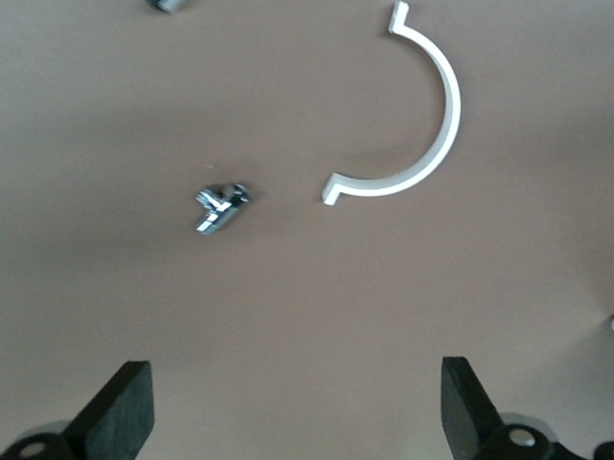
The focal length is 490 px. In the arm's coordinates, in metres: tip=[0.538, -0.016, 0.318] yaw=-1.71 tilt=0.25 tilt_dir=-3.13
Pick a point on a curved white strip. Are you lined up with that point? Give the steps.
Curved white strip: pixel (339, 185)
Spot straight below the gripper: (305, 138)
Offset right in the image: about 0.031 m
Offset up in the image: about -0.043 m
Image right, in the arm's axes = (cos(yaw), sin(yaw)) = (cos(-1.71), sin(-1.71)) = (-0.139, -0.990)
Image up, in the arm's axes = (-sin(yaw), cos(yaw)) = (0.990, -0.139)
Move = offset right * image right + offset up * image up = 0.031 * (-0.139, -0.990) + (-0.043) * (0.990, -0.139) = (-0.047, -0.025) m
Goal = tip + move = (0.538, -0.016) + (-0.047, -0.025) = (0.491, -0.041) m
Distance to move = sqrt((-0.047)^2 + (-0.025)^2) = 0.053 m
Lined up (within 0.02 m)? 0.053 >= 0.02, so no
